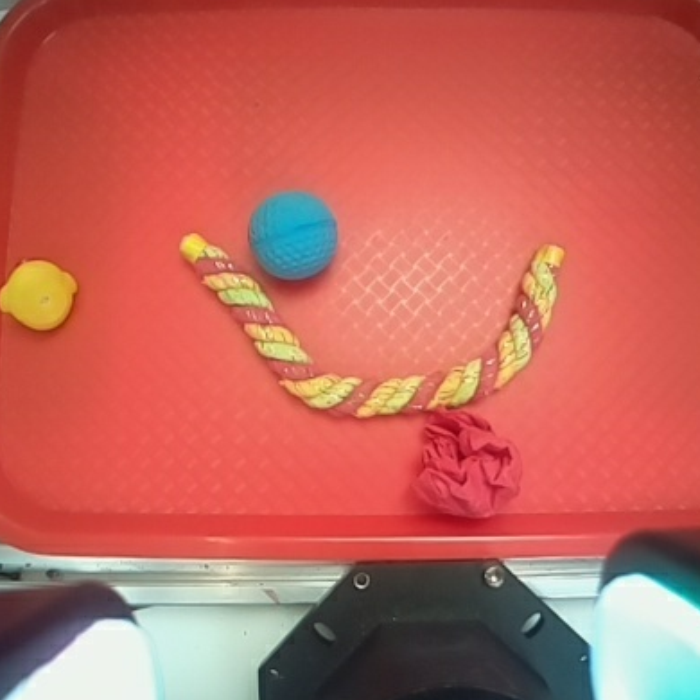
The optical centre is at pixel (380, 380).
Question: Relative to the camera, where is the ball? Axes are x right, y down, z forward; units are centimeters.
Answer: (-3.6, -6.1, 25.0)

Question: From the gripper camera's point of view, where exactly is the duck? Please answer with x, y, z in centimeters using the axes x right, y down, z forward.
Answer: (-15.8, -4.0, 26.7)

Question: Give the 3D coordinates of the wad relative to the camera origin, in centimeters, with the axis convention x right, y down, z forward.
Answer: (3.5, 3.5, 24.3)

